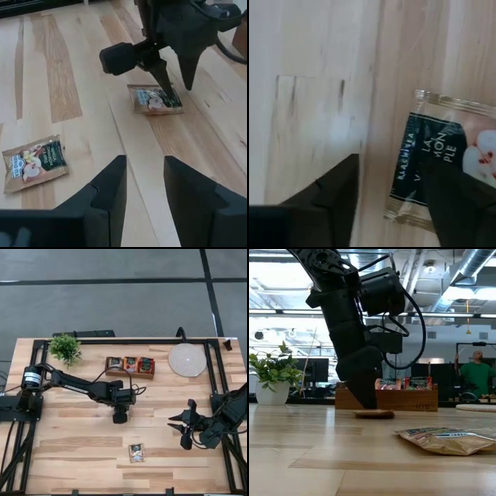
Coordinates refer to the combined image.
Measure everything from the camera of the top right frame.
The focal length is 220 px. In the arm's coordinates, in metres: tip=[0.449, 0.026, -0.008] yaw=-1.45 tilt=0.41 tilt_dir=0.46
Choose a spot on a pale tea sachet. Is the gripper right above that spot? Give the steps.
Pale tea sachet: pixel (493, 164)
Where the gripper would land: (391, 164)
Error right in the picture ≈ 0.044 m
Error up in the picture ≈ 0.002 m
Picture right, in the arm's axes = (cos(yaw), sin(yaw)) = (cos(-1.45), sin(-1.45)) = (0.121, -0.993)
Picture up, in the arm's axes = (-sin(yaw), cos(yaw)) = (0.993, 0.121)
Move = error right × picture right + error up × picture up = 0.044 × (0.121, -0.993) + 0.002 × (0.993, 0.121) = (0.007, -0.043) m
Goal = tip + move = (0.449, 0.026) + (0.007, -0.043) = (0.456, -0.017) m
Length of the move = √(0.007² + (-0.043)²) = 0.044 m
Lined up (within 0.02 m)? 0.044 ≥ 0.02, so no
